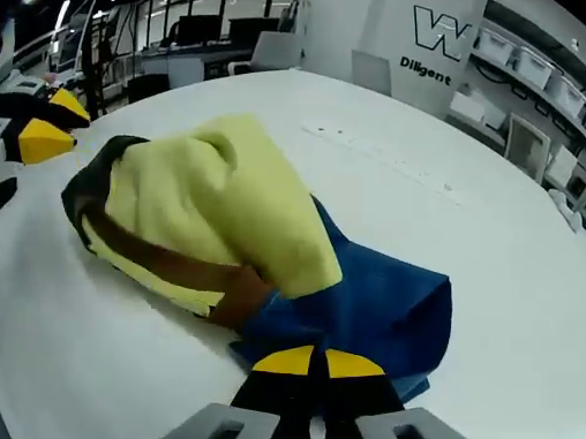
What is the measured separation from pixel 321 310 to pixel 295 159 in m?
0.23

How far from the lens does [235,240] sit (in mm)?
127

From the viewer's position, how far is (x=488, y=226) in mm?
270

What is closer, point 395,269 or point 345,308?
point 345,308

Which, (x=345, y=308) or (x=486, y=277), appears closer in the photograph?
(x=345, y=308)

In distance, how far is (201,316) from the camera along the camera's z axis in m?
0.13

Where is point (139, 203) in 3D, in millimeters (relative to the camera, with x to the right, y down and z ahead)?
(-102, -12, 139)

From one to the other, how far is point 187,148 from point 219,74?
2147 millimetres

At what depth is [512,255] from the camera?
23.2 cm

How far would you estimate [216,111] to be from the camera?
42.4 cm

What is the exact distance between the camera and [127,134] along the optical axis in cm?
34.0

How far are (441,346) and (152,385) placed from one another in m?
0.18

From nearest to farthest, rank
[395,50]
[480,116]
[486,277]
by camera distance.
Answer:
[486,277] → [480,116] → [395,50]

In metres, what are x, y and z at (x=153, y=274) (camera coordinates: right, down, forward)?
(-0.089, 0.033, 0.134)

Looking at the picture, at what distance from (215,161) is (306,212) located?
0.06 m

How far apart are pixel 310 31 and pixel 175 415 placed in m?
2.73

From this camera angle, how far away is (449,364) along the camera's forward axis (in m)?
0.13

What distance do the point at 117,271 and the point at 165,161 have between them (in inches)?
3.97

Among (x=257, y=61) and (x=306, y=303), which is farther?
(x=257, y=61)

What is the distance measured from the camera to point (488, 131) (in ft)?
4.23

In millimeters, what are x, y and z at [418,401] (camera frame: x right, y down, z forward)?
(81, 119, 111)

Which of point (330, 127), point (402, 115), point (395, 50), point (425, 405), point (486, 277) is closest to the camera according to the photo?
point (425, 405)

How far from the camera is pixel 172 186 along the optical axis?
0.452 ft
